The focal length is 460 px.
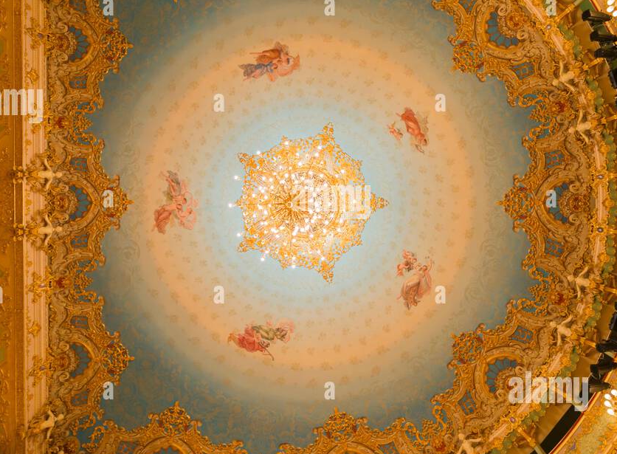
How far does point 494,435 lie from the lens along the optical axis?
11424 mm

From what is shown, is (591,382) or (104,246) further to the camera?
(104,246)

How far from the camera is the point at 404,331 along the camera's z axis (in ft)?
41.1

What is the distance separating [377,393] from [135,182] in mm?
8605

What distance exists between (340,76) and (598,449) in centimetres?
1099

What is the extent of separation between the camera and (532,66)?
11.2m

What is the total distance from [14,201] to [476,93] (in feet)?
37.5

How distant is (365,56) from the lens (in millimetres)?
12114

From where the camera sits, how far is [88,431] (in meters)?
12.2

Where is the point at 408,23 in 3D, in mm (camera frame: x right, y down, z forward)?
(2558, -5142, 11642)

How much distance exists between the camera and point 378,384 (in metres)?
12.5

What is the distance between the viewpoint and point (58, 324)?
11938 millimetres

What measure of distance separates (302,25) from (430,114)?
402cm

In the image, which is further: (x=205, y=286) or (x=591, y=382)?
(x=205, y=286)

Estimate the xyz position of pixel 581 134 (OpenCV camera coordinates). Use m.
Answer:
(6.62, -2.22, 10.87)

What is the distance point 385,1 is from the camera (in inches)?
455

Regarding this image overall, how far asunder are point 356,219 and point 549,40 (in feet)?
21.0

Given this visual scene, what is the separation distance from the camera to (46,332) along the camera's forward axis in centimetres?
1175

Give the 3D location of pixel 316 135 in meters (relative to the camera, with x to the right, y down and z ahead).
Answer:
(0.25, -2.49, 12.65)

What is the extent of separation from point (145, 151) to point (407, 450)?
1048 cm
